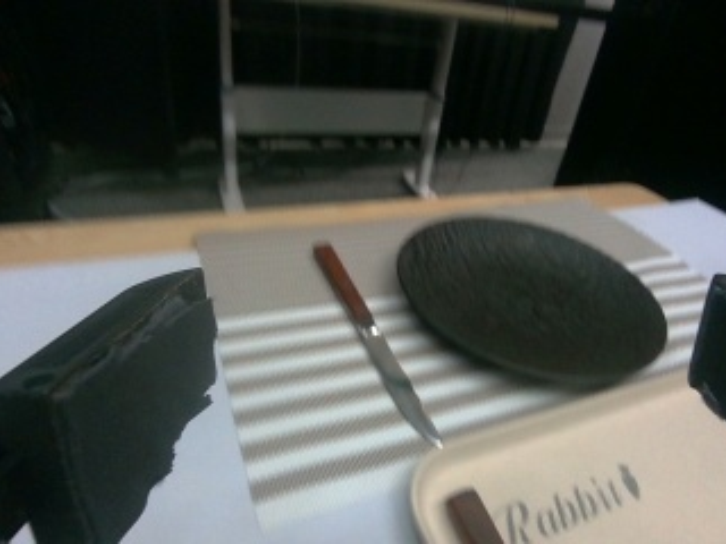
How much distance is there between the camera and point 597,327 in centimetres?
35.5

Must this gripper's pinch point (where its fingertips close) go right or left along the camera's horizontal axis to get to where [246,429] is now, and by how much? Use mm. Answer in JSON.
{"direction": "left", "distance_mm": 81}

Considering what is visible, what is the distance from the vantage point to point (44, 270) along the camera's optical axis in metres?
0.36

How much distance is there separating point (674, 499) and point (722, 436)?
0.07m

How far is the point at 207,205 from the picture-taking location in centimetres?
178.3

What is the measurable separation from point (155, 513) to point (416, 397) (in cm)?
14.5

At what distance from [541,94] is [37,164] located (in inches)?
89.42

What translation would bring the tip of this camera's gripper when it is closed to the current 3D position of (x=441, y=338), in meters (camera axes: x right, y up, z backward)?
(0.035, -0.039, -0.227)

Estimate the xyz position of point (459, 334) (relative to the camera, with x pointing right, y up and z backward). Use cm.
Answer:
(6.4, -4.1, -32.0)

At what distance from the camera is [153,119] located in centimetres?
157.4

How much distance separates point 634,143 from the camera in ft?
4.71

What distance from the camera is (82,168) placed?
1.85 meters

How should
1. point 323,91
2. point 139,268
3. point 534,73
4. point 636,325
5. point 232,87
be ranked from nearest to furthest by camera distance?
point 636,325 → point 139,268 → point 232,87 → point 323,91 → point 534,73

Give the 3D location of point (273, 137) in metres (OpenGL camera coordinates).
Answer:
(-0.392, 0.599, -2.232)

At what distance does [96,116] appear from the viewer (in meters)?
1.67

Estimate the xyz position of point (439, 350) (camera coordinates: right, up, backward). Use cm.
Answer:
(5.2, -5.3, -33.1)

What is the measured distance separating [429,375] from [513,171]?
227.8 cm

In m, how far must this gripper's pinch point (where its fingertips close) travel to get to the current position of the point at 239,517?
0.17

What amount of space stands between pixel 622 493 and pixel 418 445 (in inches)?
4.37

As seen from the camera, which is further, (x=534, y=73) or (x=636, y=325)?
(x=534, y=73)

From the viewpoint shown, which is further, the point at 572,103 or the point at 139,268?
the point at 572,103

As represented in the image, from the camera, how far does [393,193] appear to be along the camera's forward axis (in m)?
2.03

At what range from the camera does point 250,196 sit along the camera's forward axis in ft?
6.11

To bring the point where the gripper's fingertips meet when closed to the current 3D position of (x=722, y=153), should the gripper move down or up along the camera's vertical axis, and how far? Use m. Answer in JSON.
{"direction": "up", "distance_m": 0.300}

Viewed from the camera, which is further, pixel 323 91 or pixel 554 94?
pixel 554 94

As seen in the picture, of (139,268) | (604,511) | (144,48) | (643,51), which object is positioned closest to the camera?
(604,511)

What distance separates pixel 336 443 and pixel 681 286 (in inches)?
14.30
